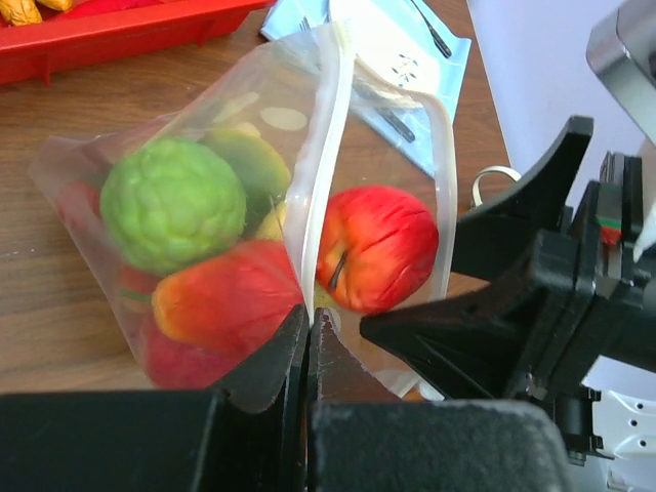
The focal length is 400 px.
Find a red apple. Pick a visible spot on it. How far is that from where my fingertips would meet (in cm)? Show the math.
Where the fingertips would meet: at (312, 315), depth ≈ 14.8 cm
Red apple: at (379, 236), depth ≈ 19.7 cm
Forward = object depth − fingertip depth = 19.7 − 14.8 = 4.9 cm
Right of the fingertips ≈ 3.0 cm
Down from the fingertips ≈ -3.1 cm
Straight-line distance = √(forward² + right² + down²) = √(4.9² + 3.0² + (-3.1)²) = 6.5 cm
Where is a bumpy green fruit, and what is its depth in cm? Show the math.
Location: (171, 197)
Edge pixels: (110, 235), (234, 173)
Apparent span = √((234 − 110)² + (235 − 173)²) = 139 px
Physical span ≈ 7.2 cm
Depth = focal length × physical span ÷ apparent span = 400 × 7.2 ÷ 139 = 20.7 cm
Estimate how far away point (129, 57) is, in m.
0.361
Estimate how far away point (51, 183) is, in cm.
30.1
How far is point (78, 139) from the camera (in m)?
0.323
